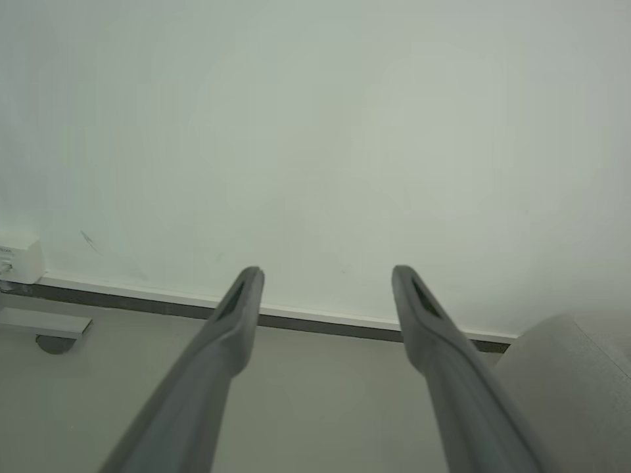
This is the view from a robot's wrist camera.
How much further from the lens than point (598, 337) is point (499, 147)?
=> About 14.3 centimeters.
How much further from the lens than point (147, 18) is point (486, 157)?
=> About 13.1 centimeters.
Guess how far point (325, 123) is from the lens.
=> About 59.6 centimeters.
Work out how far point (376, 179) is from the camera's viewpoint.
=> About 64.9 centimeters.
What is the depth value of point (310, 218)?
=> About 68.1 centimeters.
How far from point (325, 123) is point (376, 179)?
=> About 15.1 centimeters.
